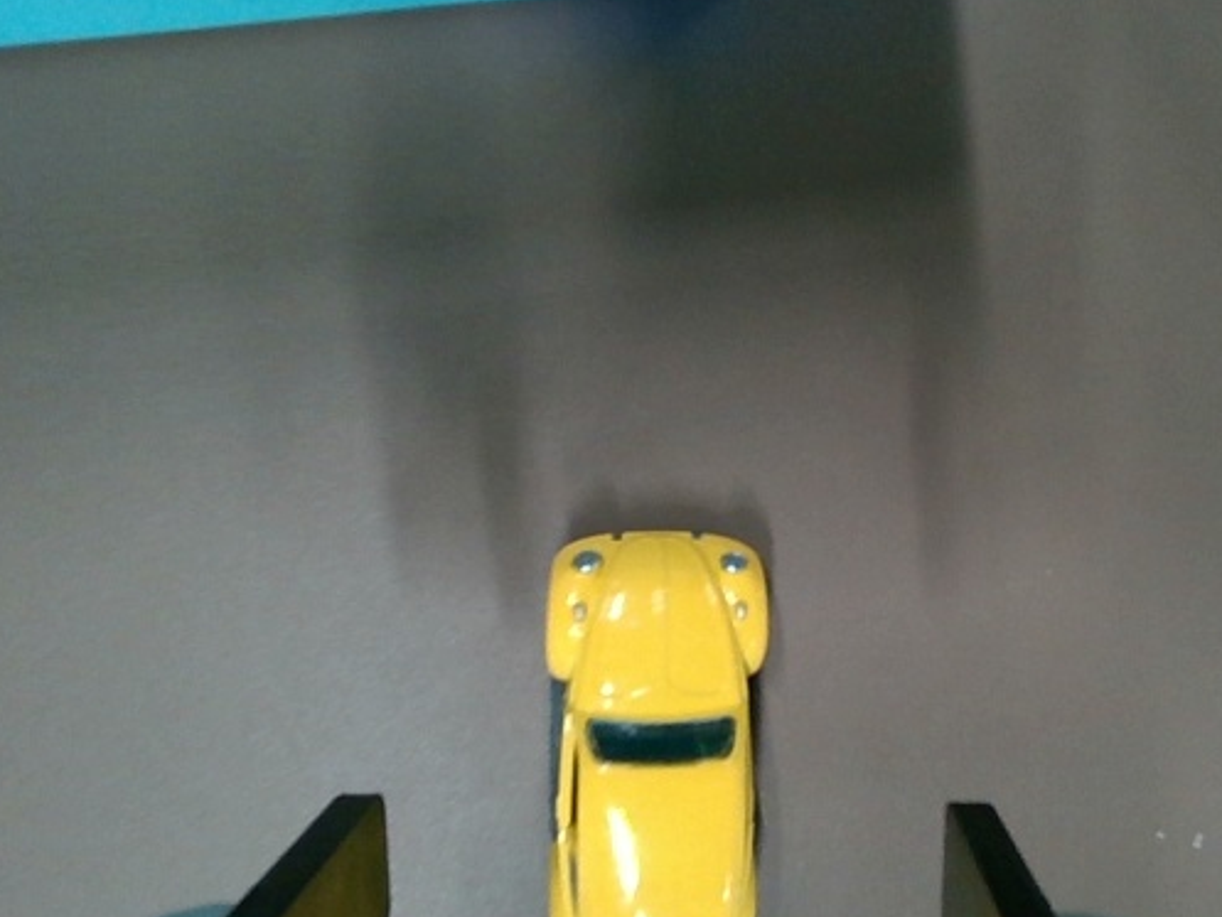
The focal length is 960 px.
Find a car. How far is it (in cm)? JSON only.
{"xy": [657, 620], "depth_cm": 19.9}
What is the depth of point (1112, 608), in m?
0.238
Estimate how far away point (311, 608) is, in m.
0.212
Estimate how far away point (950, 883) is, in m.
0.142
